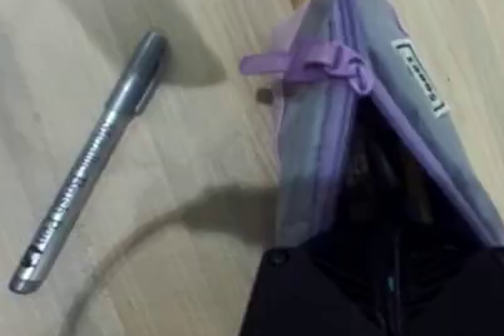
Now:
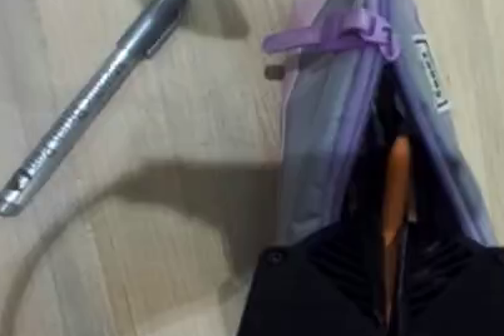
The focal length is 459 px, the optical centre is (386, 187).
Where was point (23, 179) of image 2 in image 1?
[34, 255]
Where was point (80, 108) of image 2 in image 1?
[79, 176]
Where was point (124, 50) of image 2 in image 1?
[113, 111]
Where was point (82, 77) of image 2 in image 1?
[77, 144]
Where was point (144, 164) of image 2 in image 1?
[150, 220]
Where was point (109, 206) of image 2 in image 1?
[122, 268]
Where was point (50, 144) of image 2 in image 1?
[55, 217]
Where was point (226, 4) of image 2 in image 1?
[206, 46]
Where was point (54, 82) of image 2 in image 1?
[52, 154]
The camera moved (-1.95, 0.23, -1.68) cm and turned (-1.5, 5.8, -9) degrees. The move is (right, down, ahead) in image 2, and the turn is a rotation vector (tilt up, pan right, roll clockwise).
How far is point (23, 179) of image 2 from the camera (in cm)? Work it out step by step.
In image 1: (34, 255)
Lens distortion: small
Without the rotation = (34, 255) rotated by (1.5, -5.8, 9) degrees = (-51, 184)
Shift in x = -51 − 23 = -74 px
Pixels from centre = -51 − 386 = -437 px
Depth = (focal length × move right − pixels from centre × move ahead) ÷ shift = (459 × (-1.95) − (-437) × (-1.68)) ÷ (-74) = (-895.05 − 734.16) ÷ (-74) = -1629.21 ÷ (-74) = 22.0 cm
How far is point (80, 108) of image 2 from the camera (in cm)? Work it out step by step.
In image 1: (79, 176)
Lens distortion: small
Without the rotation = (79, 176) rotated by (1.5, -5.8, 9) degrees = (13, 107)
Shift in x = 13 − 80 = -67 px
Pixels from centre = 13 − 386 = -373 px
Depth = (focal length × move right − pixels from centre × move ahead) ÷ shift = (459 × (-1.95) − (-373) × (-1.68)) ÷ (-67) = (-895.05 − 626.64) ÷ (-67) = -1521.69 ÷ (-67) = 22.7 cm
